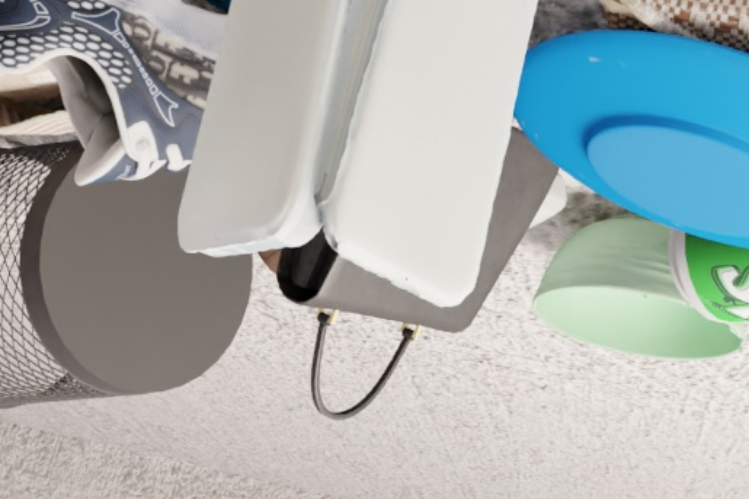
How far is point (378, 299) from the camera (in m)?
0.749
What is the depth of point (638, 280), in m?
0.927
